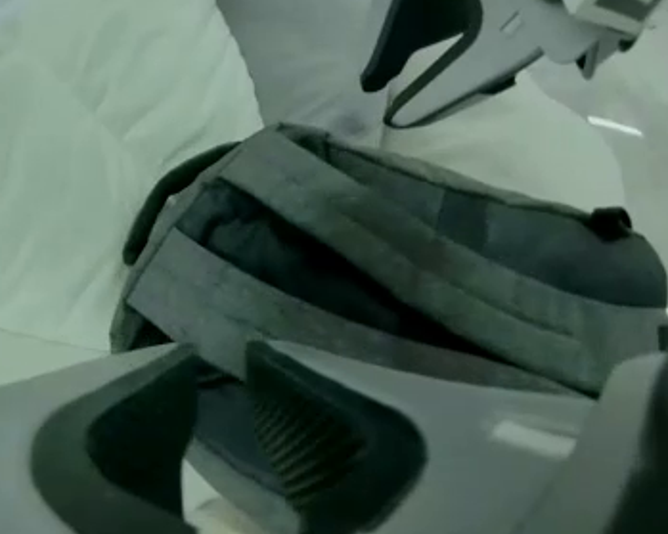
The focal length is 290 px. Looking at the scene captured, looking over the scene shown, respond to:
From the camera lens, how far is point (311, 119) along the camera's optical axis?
314 millimetres

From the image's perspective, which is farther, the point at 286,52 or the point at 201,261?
the point at 286,52

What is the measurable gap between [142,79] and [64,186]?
12.2 centimetres

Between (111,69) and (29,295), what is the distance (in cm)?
20.4

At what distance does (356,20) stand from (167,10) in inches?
9.37

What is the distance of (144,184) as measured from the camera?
0.20m

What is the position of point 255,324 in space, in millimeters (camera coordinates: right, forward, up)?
(-50, 189, -39)

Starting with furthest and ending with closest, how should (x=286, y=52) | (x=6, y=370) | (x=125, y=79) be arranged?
(x=286, y=52) → (x=125, y=79) → (x=6, y=370)

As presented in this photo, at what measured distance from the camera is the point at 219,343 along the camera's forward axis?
17.7 centimetres

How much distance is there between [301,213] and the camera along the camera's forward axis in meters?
0.23

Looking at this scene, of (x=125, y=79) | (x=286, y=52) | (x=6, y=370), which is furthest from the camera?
(x=286, y=52)

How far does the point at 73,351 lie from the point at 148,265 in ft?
0.33

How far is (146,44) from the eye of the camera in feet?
0.56

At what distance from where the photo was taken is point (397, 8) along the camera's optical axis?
13.5cm

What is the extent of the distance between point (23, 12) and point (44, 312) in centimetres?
27.1

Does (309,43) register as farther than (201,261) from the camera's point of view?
Yes

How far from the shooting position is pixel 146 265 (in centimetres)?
18.3

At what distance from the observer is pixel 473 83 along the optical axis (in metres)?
0.13

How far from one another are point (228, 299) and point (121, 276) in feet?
0.32

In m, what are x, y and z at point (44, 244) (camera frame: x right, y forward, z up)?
(-0.200, 0.137, 0.007)

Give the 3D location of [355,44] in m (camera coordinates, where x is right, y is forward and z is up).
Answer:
(0.046, 0.308, 0.270)

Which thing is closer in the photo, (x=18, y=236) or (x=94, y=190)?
(x=18, y=236)

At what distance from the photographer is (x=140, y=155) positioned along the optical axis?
198mm
